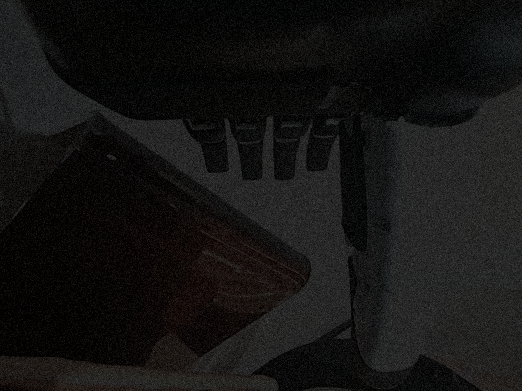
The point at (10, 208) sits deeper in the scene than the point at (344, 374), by 7 centimetres.
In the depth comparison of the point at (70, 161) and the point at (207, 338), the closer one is the point at (70, 161).
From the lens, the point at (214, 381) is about 18 centimetres away.
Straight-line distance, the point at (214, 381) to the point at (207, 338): 18 centimetres.
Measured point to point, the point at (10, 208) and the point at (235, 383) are 40 centimetres apart.
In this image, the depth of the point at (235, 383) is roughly 19 centimetres.
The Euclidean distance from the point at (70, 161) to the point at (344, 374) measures 35 centimetres.
